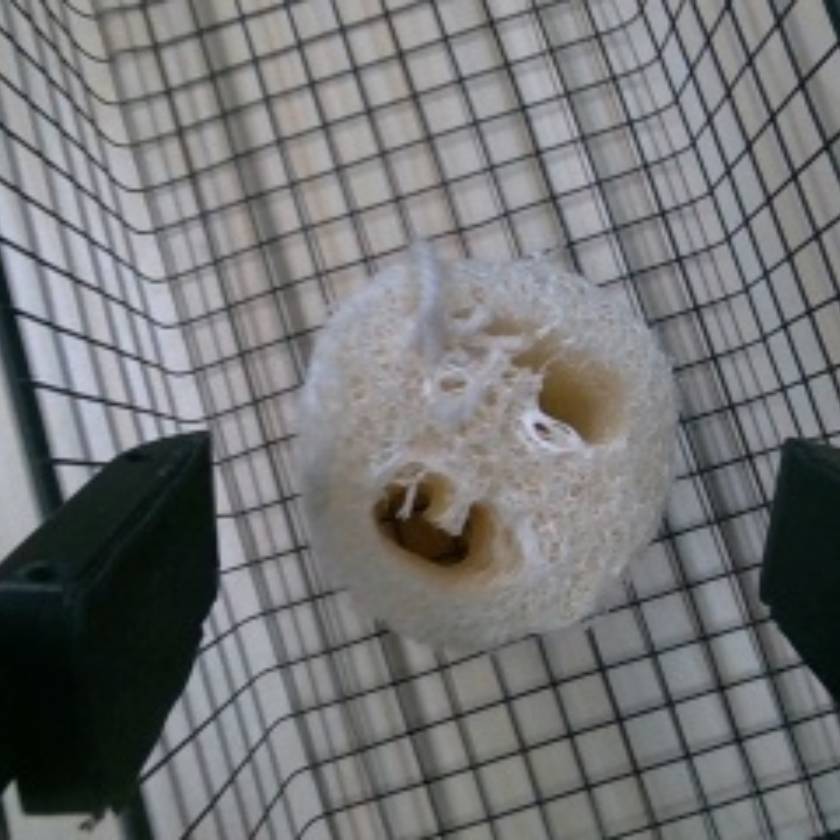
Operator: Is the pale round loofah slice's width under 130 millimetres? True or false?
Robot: true
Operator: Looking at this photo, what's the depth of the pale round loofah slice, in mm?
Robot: 115 millimetres
